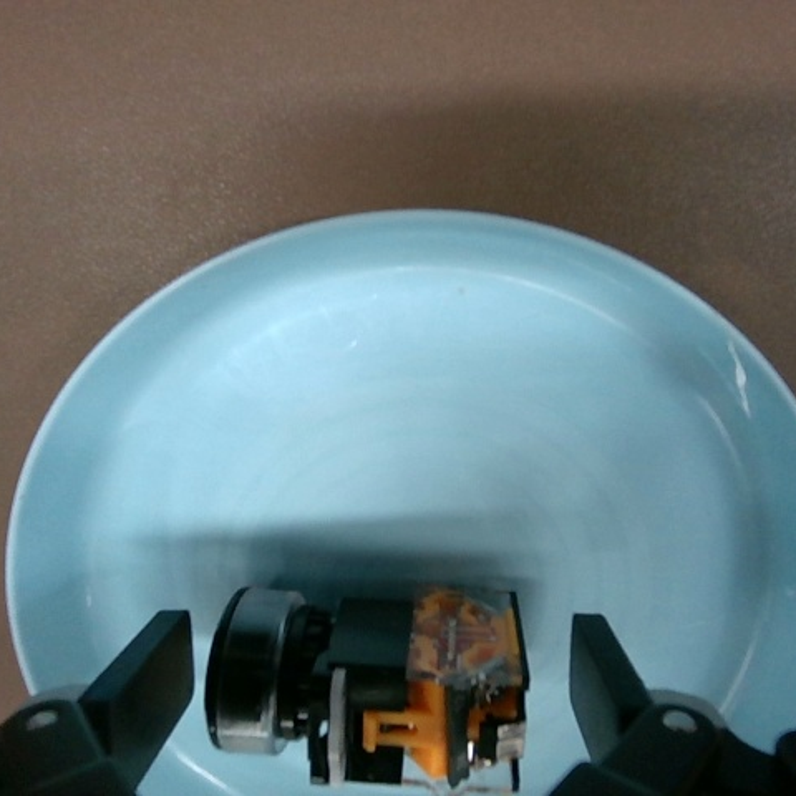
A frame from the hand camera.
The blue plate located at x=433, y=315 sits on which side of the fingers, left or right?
right
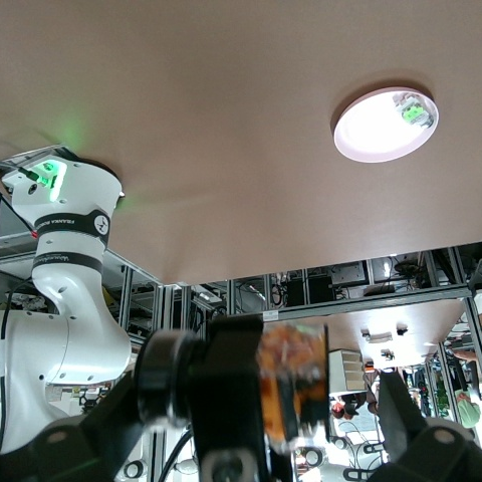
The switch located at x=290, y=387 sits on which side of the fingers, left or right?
right
